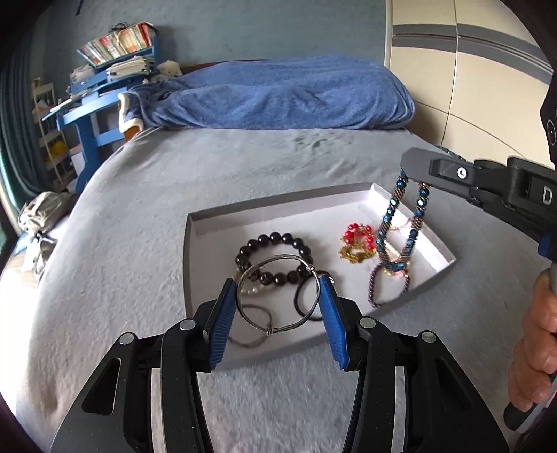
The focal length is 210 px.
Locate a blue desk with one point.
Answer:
[87, 118]

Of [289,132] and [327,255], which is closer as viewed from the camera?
[327,255]

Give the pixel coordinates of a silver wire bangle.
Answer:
(279, 324)

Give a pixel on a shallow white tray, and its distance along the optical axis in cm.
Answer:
(209, 227), 27.6 cm

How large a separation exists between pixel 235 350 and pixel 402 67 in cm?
216.3

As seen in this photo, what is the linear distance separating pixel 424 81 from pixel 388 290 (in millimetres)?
1799

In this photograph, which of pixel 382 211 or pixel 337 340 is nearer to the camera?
pixel 337 340

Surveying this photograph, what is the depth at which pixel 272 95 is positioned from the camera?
76.7 cm

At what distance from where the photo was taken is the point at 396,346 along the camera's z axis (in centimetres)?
6.3

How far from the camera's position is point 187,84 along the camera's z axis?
2.855 feet

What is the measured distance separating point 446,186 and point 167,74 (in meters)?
1.65

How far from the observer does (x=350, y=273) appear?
0.23m

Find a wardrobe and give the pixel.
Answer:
(470,70)

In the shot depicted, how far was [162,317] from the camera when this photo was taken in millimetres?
182

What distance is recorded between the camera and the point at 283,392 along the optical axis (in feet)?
0.45

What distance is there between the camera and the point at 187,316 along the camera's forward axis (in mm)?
150

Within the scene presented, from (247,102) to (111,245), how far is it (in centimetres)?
76.6

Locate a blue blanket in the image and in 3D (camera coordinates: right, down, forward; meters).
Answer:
(279, 94), at (0.002, -0.568, 0.771)

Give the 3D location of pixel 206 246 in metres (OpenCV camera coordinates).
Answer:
(-0.092, 0.020, 0.262)

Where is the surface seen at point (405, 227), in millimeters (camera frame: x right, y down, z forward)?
(186, -5, 276)

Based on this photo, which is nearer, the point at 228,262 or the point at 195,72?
the point at 228,262

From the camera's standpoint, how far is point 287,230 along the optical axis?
0.29 meters

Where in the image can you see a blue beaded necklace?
(390, 213)
